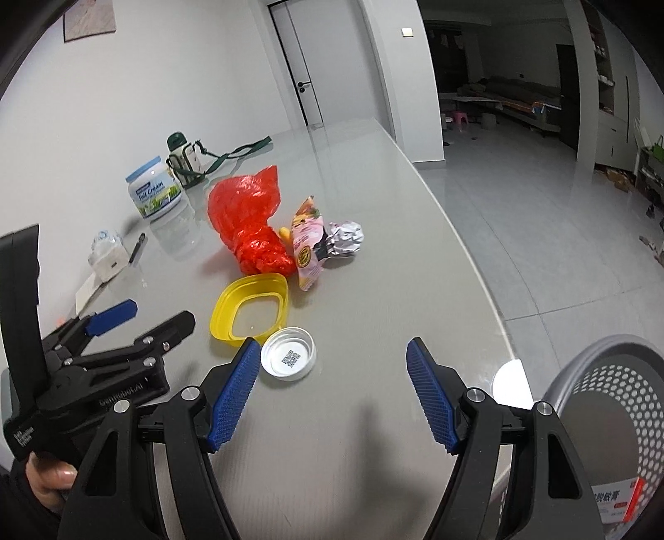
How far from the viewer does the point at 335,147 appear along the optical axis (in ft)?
1.865

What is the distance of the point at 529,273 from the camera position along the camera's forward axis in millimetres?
1031

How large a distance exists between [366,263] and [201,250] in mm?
256

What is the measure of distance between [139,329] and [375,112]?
2.475 metres

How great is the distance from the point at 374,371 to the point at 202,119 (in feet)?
4.925

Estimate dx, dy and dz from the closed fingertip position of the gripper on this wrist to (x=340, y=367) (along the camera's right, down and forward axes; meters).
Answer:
(0.004, 0.022, 0.041)

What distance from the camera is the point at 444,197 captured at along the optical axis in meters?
1.671

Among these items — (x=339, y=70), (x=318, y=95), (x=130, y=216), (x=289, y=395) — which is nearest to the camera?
(x=289, y=395)

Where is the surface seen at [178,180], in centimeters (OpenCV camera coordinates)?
(-52.0, -34.6, 69.3)

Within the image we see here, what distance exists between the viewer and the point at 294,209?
35.8cm

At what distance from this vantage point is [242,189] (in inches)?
9.28

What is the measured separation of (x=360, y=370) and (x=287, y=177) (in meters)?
0.428

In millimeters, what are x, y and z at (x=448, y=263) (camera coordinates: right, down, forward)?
(104, -18, 213)

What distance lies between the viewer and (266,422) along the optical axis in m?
0.152

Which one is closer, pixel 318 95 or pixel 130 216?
pixel 130 216

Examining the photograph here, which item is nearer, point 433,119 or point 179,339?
point 179,339

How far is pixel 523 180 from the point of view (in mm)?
1656

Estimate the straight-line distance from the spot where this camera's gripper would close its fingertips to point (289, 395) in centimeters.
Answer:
6.1

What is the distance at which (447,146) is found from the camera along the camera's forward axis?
247.9 cm

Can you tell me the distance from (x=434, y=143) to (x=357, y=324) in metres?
2.338

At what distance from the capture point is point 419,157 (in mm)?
2052

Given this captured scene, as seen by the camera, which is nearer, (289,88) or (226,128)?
(226,128)

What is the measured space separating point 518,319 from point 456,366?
3.428ft

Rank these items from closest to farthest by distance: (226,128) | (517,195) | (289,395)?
(289,395)
(226,128)
(517,195)

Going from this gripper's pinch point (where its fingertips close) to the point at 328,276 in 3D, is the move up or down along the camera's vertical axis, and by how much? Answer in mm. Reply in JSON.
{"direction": "up", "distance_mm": 44}

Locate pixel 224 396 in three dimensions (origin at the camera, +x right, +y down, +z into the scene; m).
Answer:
(-0.037, 0.038, 0.075)

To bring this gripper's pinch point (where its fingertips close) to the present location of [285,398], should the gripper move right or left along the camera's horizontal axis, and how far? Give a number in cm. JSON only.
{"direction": "left", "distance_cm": 3.4}
